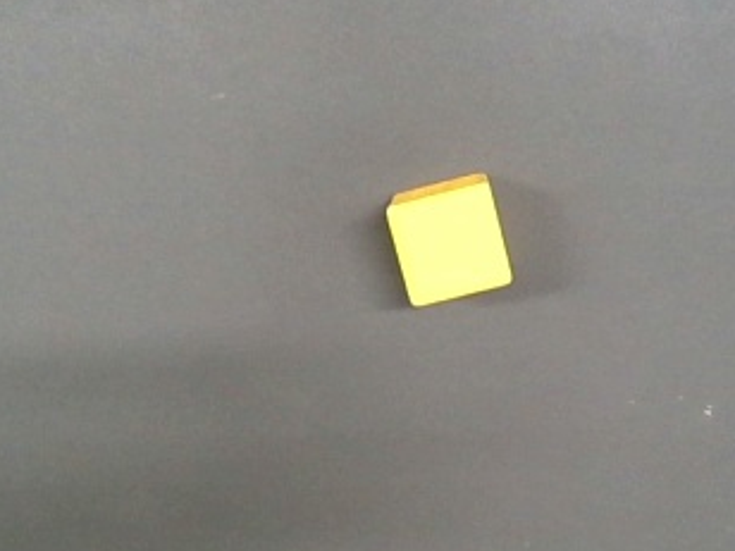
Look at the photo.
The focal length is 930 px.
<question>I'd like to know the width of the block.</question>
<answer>~4.9 cm.</answer>
